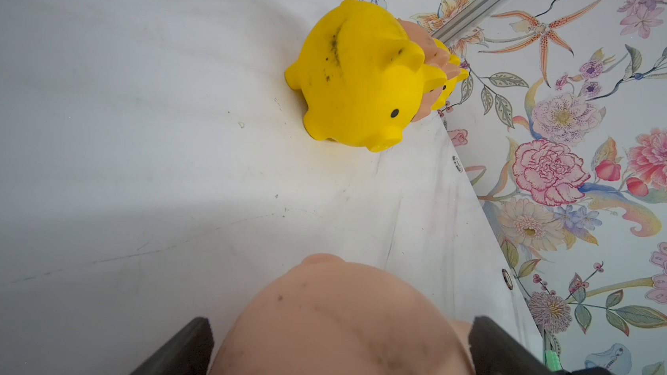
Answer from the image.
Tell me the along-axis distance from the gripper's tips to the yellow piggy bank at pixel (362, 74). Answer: 13.9 centimeters
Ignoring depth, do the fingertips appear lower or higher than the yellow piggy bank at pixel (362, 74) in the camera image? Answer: Lower
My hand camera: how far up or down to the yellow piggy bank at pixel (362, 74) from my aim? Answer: Up 6.7 centimeters
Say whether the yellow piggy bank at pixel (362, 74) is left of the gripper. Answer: No
